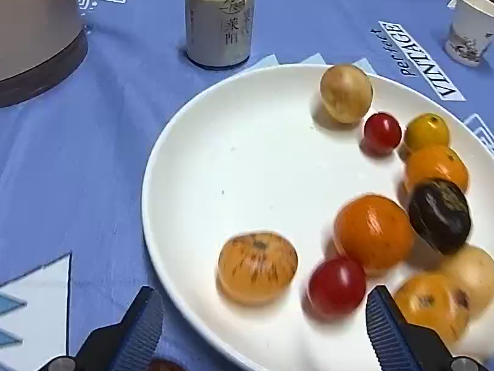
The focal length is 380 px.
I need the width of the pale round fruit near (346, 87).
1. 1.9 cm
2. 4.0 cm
2

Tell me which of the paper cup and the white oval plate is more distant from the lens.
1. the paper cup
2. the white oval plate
1

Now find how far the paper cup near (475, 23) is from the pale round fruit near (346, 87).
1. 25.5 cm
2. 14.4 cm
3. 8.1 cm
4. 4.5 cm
1

